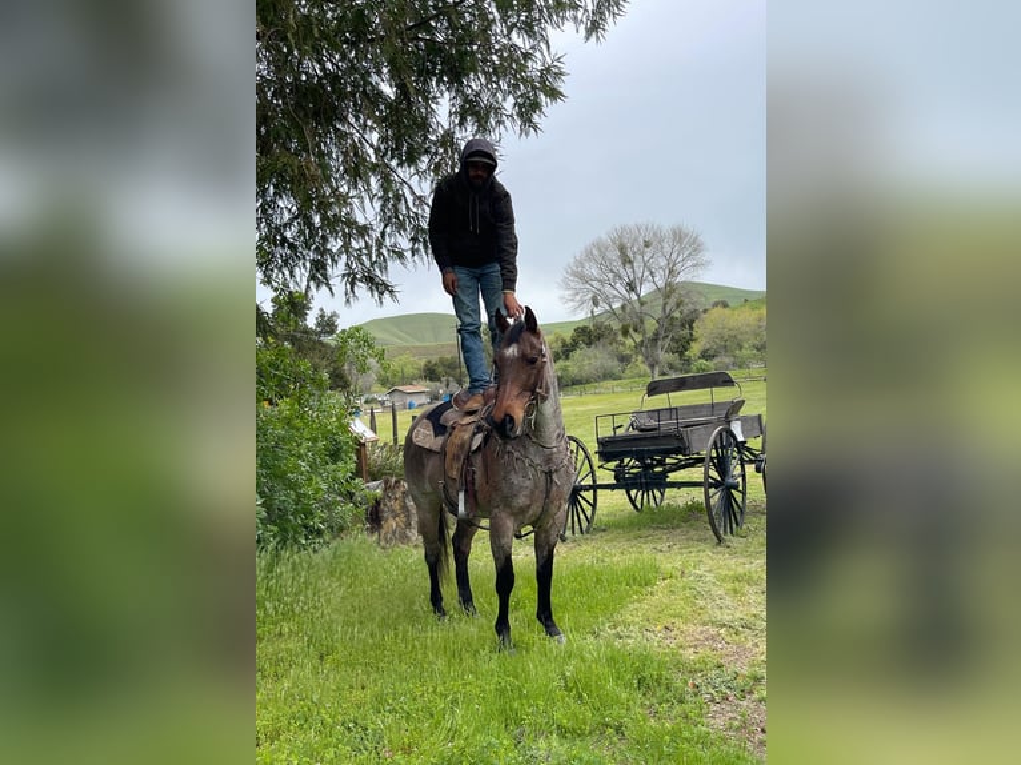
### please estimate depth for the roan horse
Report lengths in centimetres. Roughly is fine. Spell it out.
Four hundred sixty-five centimetres

